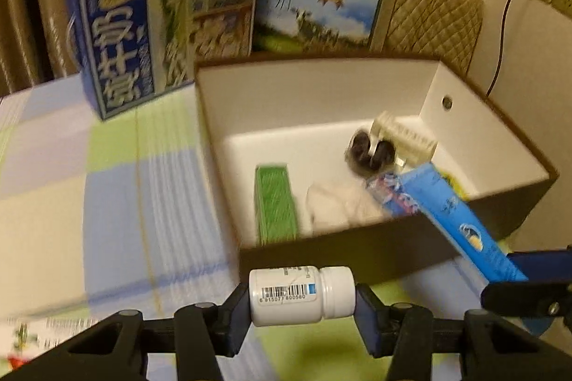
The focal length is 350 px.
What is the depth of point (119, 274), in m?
0.295
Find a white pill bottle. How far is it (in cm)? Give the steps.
Position in the image: (304, 293)
Endpoints: (300, 266), (304, 323)
Apparent size = √((304 - 300)² + (323 - 266)²) = 57 px
Actual size ≈ 2.5 cm
Depth = focal length · actual size / apparent size = 350 · 2.5 / 57 = 15.4 cm
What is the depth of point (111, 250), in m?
0.310
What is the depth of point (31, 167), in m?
0.357
